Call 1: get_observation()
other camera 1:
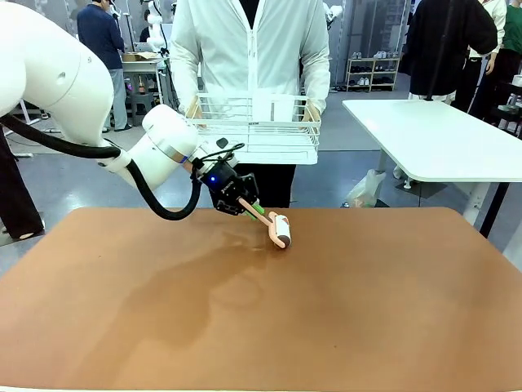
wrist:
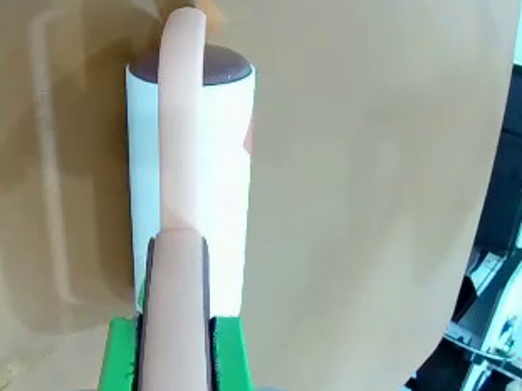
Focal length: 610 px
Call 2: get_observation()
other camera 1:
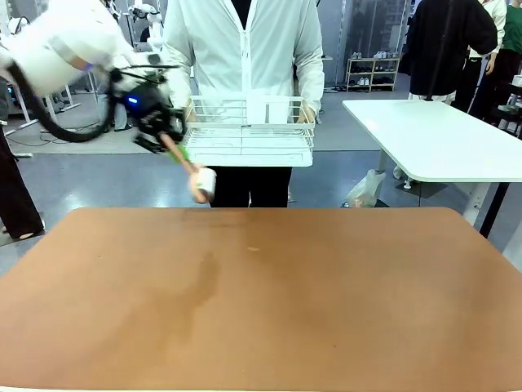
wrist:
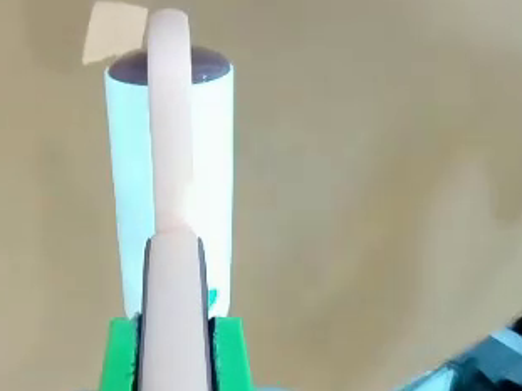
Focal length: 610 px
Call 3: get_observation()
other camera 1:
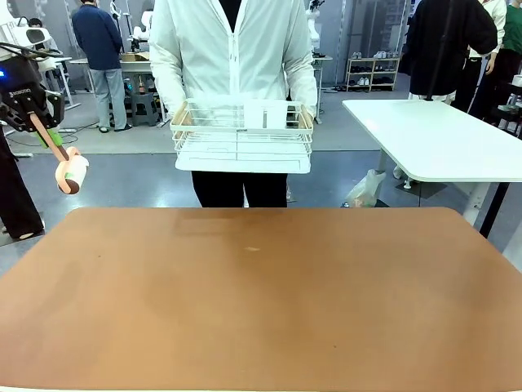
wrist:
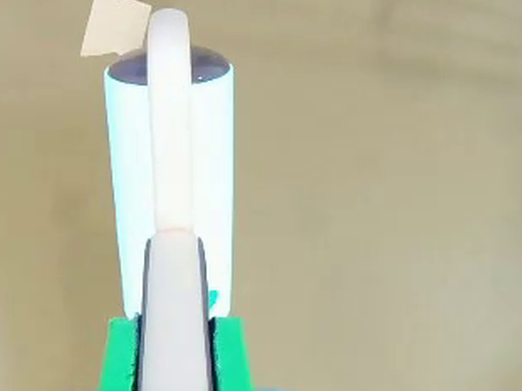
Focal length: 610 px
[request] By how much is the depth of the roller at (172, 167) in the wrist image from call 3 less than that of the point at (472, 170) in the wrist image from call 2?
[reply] 19.7 in
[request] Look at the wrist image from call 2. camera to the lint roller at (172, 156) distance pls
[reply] 6.0 in
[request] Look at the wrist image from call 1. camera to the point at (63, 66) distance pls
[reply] 6.9 in
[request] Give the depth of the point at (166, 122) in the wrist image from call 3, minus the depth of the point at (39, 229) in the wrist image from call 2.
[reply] -8.9 in
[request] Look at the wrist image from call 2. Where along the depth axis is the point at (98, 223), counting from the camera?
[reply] 15.7 in
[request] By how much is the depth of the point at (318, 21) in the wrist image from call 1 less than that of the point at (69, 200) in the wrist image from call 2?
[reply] 3.9 in
